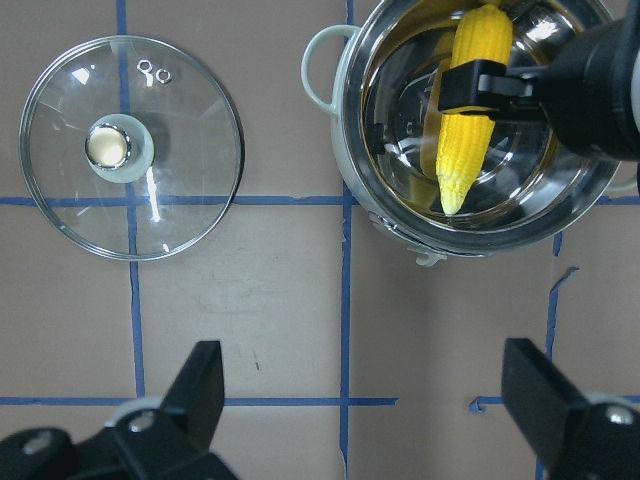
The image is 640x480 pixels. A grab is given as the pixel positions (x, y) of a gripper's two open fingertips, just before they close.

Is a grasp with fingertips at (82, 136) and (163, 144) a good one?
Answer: Yes

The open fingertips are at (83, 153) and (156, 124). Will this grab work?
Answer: Yes

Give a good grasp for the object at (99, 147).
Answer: [[91, 112], [142, 186]]

